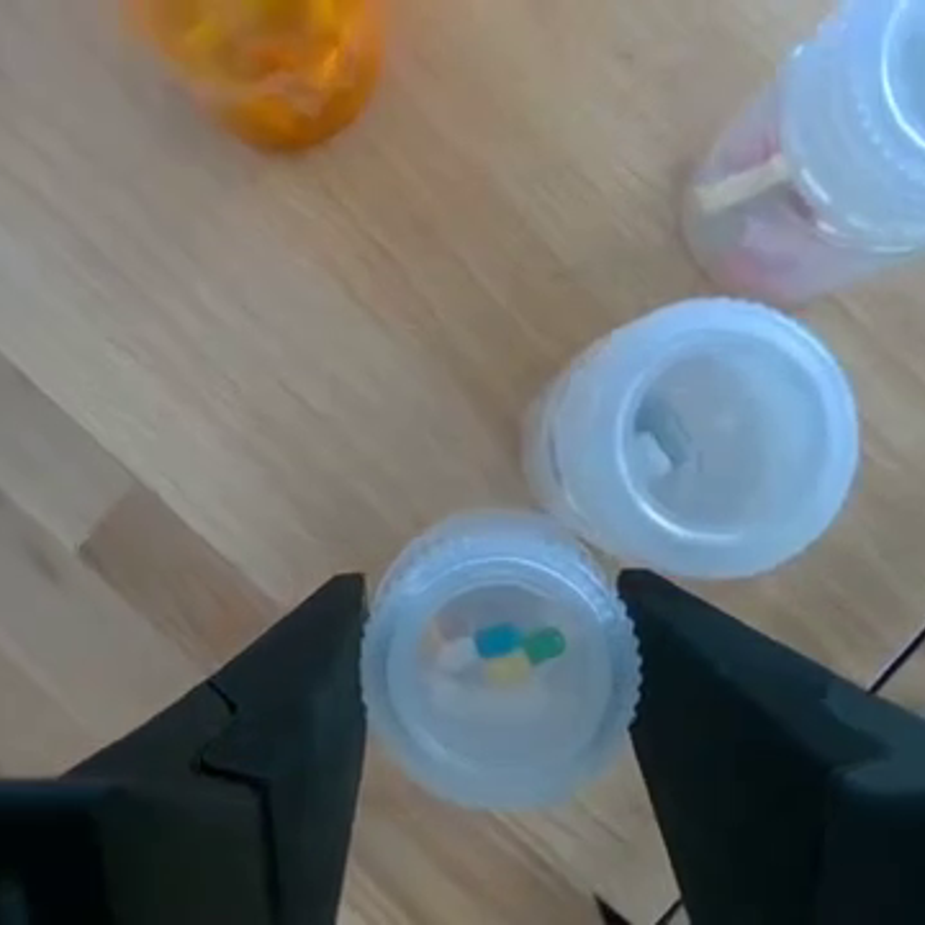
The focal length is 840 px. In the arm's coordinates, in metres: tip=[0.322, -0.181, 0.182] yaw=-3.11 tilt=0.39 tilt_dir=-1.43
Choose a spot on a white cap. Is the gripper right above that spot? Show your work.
White cap: pixel (499, 656)
Where the gripper would land: (503, 606)
Gap right in the image ≈ -0.001 m
Gap up in the image ≈ -0.004 m
Image right, in the arm's axes = (cos(yaw), sin(yaw)) = (cos(-3.11), sin(-3.11)) = (-1.000, -0.032)
Image up, in the arm's axes = (-sin(yaw), cos(yaw)) = (0.032, -1.000)
Move = gap right × image right + gap up × image up = -0.001 × (-1.000, -0.032) + (-0.004) × (0.032, -1.000) = (0.001, 0.004) m
Goal = tip + move = (0.322, -0.181) + (0.001, 0.004) = (0.323, -0.177) m
Length of the move = √(0.001² + 0.004²) = 0.004 m
Lined up (within 0.02 m)? 0.004 < 0.02, so yes
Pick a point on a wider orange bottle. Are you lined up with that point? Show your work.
Wider orange bottle: pixel (278, 60)
Where the gripper would land: (503, 606)
Gap right in the image ≈ -0.035 m
Gap up in the image ≈ 0.085 m
Image right, in the arm's axes = (cos(yaw), sin(yaw)) = (cos(-3.11), sin(-3.11)) = (-1.000, -0.032)
Image up, in the arm's axes = (-sin(yaw), cos(yaw)) = (0.032, -1.000)
Move = gap right × image right + gap up × image up = -0.035 × (-1.000, -0.032) + 0.085 × (0.032, -1.000) = (0.038, -0.084) m
Goal = tip + move = (0.322, -0.181) + (0.038, -0.084) = (0.360, -0.265) m
Length of the move = √(0.038² + (-0.084)²) = 0.092 m
Lined up (within 0.02 m)? 0.092 ≥ 0.02, so no
